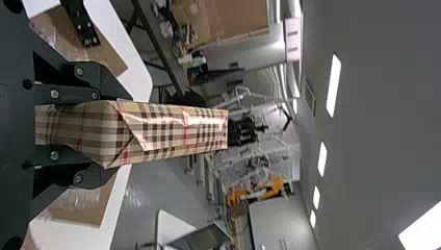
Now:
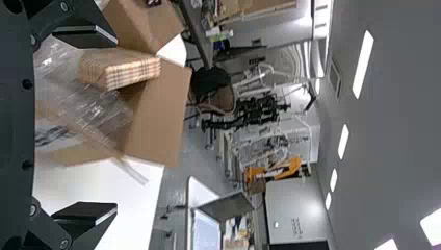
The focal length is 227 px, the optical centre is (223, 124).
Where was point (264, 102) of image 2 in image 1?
[242, 124]
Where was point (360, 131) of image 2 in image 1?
[337, 149]
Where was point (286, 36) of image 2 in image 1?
[262, 60]
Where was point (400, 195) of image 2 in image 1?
[379, 210]
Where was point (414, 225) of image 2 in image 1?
[392, 238]
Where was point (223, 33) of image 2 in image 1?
[195, 60]
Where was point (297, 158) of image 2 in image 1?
[279, 178]
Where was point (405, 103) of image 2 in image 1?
[373, 121]
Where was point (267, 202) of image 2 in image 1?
[252, 224]
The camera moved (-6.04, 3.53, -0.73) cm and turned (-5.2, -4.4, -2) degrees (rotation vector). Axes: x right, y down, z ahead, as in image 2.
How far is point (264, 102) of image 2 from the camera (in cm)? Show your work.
In image 1: (242, 124)
Lens distortion: small
Corrected for the turn = (242, 124) rotated by (5.2, 4.4, 2) degrees = (260, 104)
Parallax in x = 260 - 264 = -4 px, too small to triangulate
Depth ~ 327.2 cm
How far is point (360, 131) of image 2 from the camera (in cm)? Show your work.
In image 1: (337, 149)
Lens distortion: small
Corrected for the turn = (337, 149) rotated by (5.2, 4.4, 2) degrees = (358, 133)
Parallax in x = 358 - 360 = -2 px, too small to triangulate
Depth ~ 431.4 cm
